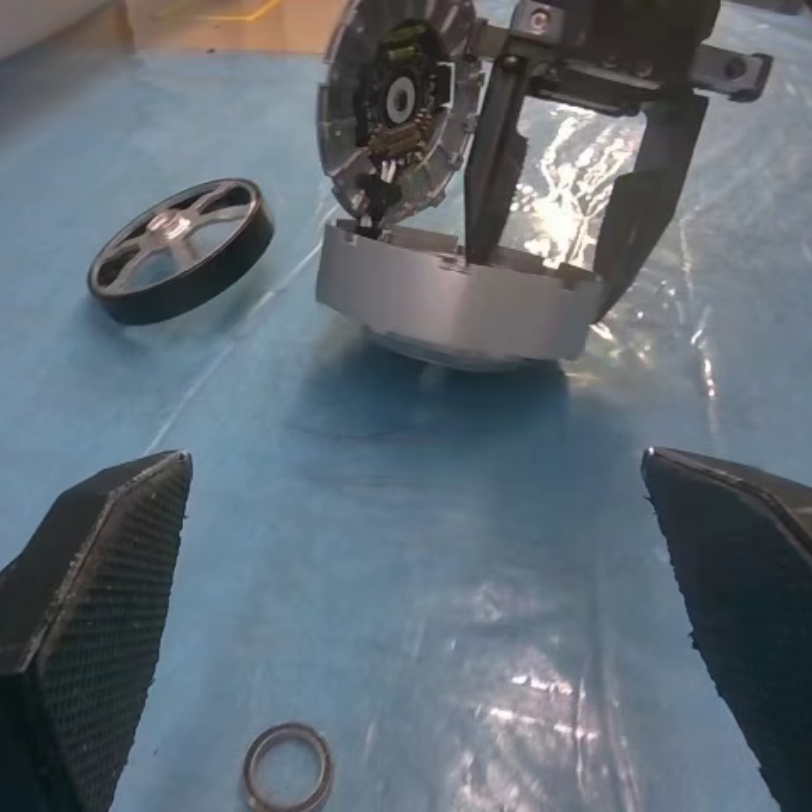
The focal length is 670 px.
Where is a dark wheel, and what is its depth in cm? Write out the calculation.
Location: (193, 244)
Opposite edges: (99, 299), (266, 206)
Size in pixels = sqrt((266 - 99)^2 + (299 - 206)^2) = 191 px
True size: about 7.9 cm
Depth = focal length * true size / size in pixels = 670 * 7.9 / 191 = 27.7 cm
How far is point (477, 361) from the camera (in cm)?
21.1
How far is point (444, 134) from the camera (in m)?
0.196
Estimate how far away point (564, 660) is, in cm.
16.2
